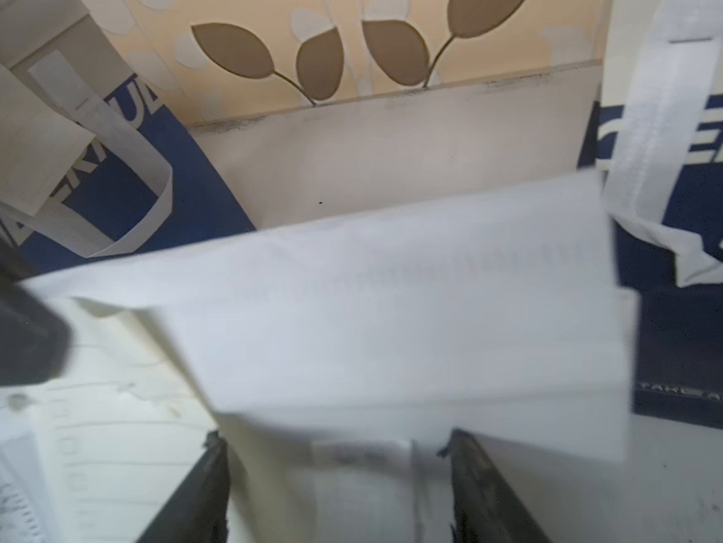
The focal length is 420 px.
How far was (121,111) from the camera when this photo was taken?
1.008ft

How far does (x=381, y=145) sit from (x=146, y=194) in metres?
0.261

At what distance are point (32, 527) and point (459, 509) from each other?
0.123m

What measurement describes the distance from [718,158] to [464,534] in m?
0.174

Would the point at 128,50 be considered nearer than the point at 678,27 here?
No

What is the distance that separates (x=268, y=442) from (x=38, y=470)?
0.069 metres

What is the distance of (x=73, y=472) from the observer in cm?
11.1

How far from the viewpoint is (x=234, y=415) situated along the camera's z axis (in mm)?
108

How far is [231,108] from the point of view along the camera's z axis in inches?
22.98

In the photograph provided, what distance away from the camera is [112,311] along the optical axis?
0.327 ft

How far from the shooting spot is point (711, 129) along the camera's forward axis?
0.558 feet

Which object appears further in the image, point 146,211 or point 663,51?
point 146,211

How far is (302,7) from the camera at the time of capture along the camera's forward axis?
471 mm

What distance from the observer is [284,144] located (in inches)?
20.90

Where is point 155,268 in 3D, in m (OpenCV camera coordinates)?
(-0.048, -0.001, 0.094)

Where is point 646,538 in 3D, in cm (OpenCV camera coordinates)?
(14.9, 13.0, 24.4)

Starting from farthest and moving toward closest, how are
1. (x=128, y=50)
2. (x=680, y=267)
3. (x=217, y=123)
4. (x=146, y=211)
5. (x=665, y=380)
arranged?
(x=217, y=123) > (x=128, y=50) > (x=146, y=211) > (x=665, y=380) > (x=680, y=267)

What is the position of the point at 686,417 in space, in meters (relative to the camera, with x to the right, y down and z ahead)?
(0.191, 0.079, 0.269)

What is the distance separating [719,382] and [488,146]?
264 millimetres

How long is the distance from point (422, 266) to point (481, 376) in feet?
0.092

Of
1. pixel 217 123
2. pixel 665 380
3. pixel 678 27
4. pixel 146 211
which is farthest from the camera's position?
pixel 217 123

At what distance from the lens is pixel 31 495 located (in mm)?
121
